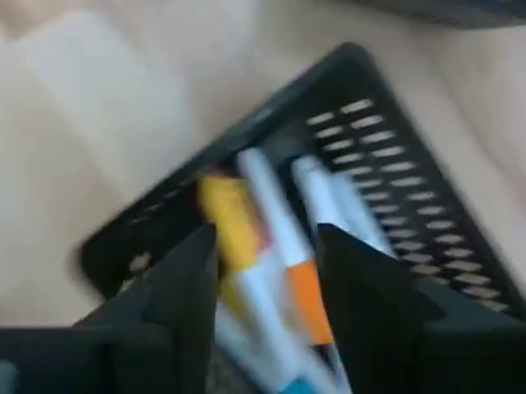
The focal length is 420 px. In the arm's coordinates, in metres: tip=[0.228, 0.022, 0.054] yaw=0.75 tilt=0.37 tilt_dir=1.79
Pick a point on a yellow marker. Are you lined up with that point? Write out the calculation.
Yellow marker: pixel (228, 221)
Spot straight below the gripper: (236, 213)
Error right in the image ≈ -0.003 m
Error up in the image ≈ -0.003 m
Image right, in the arm's axes = (cos(yaw), sin(yaw)) = (cos(0.75), sin(0.75)) = (0.732, 0.682)
Image up, in the arm's axes = (-sin(yaw), cos(yaw)) = (-0.682, 0.732)
Move = error right × image right + error up × image up = -0.003 × (0.732, 0.682) + (-0.003) × (-0.682, 0.732) = (0.000, -0.004) m
Target = tip + move = (0.228, 0.022) + (0.000, -0.004) = (0.228, 0.018) m
Length of the move = √(0.000² + (-0.004)²) = 0.004 m
Lined up (within 0.02 m)? 0.004 < 0.02, so yes
